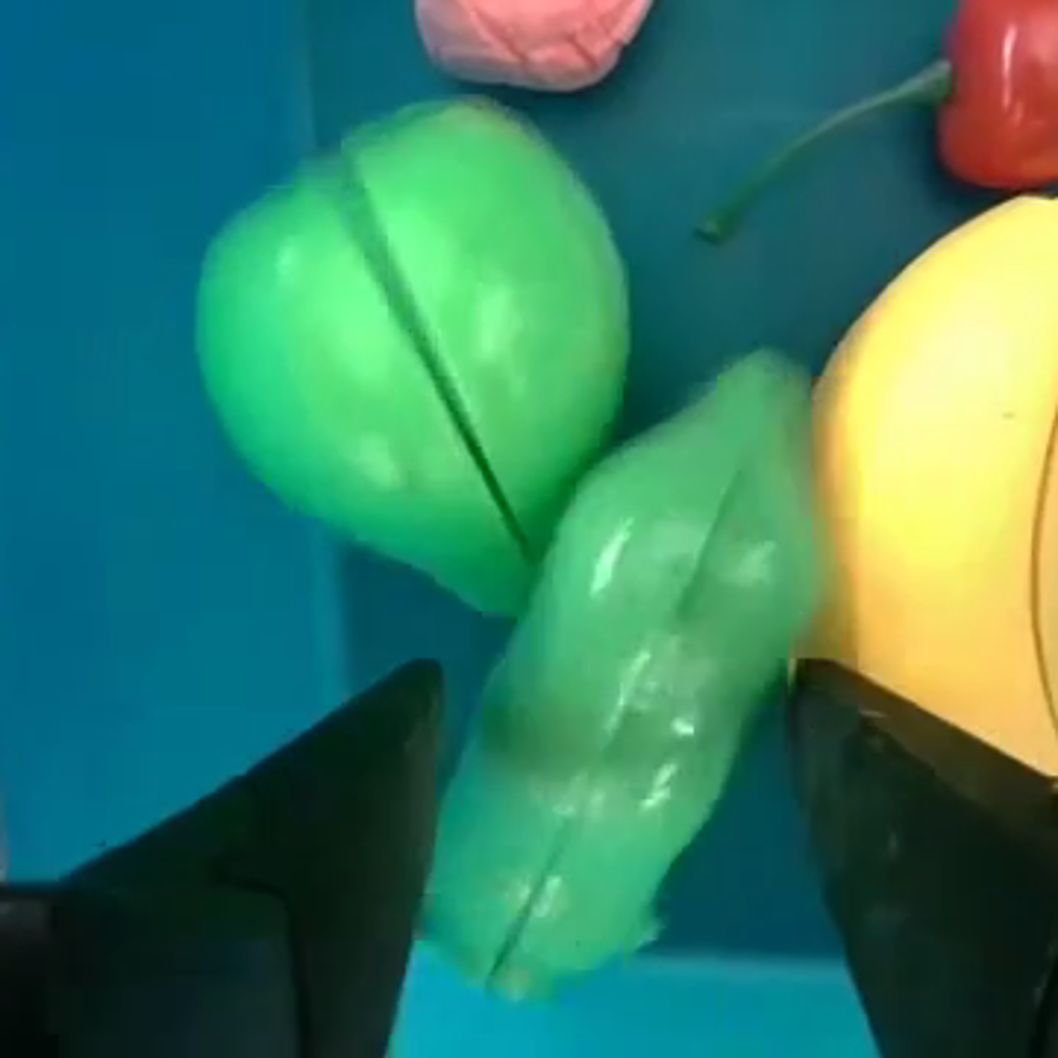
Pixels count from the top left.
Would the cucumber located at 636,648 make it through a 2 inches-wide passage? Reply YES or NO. YES.
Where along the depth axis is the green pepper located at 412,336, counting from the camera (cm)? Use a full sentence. From where the picture was taken, the green pepper located at 412,336 is about 9.0 centimeters away.
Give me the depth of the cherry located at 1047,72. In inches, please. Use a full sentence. The estimated depth of the cherry located at 1047,72 from the camera is 4.1 inches.
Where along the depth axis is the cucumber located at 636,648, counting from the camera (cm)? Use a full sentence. The depth of the cucumber located at 636,648 is 10.1 centimeters.
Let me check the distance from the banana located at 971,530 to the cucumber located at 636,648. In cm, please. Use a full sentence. The banana located at 971,530 and the cucumber located at 636,648 are 3.7 centimeters apart.
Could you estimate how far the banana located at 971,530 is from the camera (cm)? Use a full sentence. The z-distance from the camera to the banana located at 971,530 is 9.8 centimeters.
